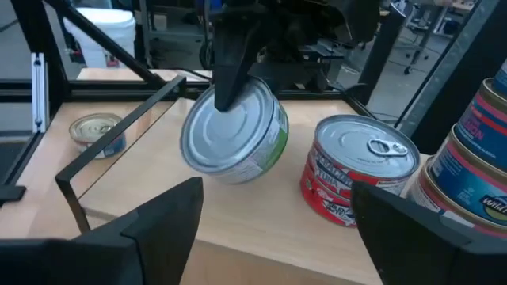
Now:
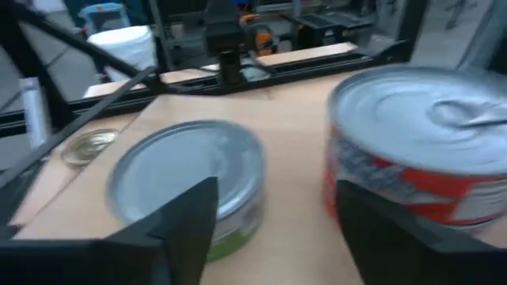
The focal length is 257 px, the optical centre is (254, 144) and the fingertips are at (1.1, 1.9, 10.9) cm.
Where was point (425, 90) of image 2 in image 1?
[368, 132]
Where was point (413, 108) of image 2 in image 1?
[360, 141]
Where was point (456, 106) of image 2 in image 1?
[381, 144]
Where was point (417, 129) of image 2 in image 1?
[360, 153]
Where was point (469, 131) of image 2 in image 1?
[383, 157]
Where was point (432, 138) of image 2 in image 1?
[366, 158]
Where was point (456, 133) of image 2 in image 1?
[377, 158]
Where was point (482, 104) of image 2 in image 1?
[392, 145]
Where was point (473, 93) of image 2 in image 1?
[391, 138]
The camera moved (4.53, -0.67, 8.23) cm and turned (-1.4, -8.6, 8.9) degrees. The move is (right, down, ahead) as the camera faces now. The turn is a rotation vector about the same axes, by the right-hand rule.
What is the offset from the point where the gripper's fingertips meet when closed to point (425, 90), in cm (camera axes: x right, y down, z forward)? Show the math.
Same point in image 1: (368, 132)
Lens distortion: small, but the parallax is too slight for a reliable depth
Depth ≈ 12.5 cm
Right of the camera = (x - centre x) × depth / focal length = (425 - 254) × 12.5 / 257 = 8.3 cm
Down from the camera = (y - centre y) × depth / focal length = (90 - 144) × 12.5 / 257 = -2.6 cm
Offset = (right, down, depth) - fingertips = (8.3, -2.6, 12.5) - (1.1, 1.9, 10.9) = (7.2, -4.5, 1.6) cm
Would the fingertips close on that exact spot? no
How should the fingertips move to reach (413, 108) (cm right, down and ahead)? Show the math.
Same point in image 1: (360, 141)
Lens distortion: small
Corrected for the turn = (360, 141) rotated by (1.4, 8.6, -8.9) degrees = (406, 113)
Disparity in x = 406 - 413 = -7 px, too small to triangulate
Depth ≈ 11.5 cm
Right of the camera = (x - centre x) × depth / focal length = (413 - 254) × 11.5 / 257 = 7.1 cm
Down from the camera = (y - centre y) × depth / focal length = (108 - 144) × 11.5 / 257 = -1.6 cm
Offset = (right, down, depth) - fingertips = (7.1, -1.6, 11.5) - (1.1, 1.9, 10.9) = (6.0, -3.5, 0.6) cm
Would the fingertips close on that exact spot? no
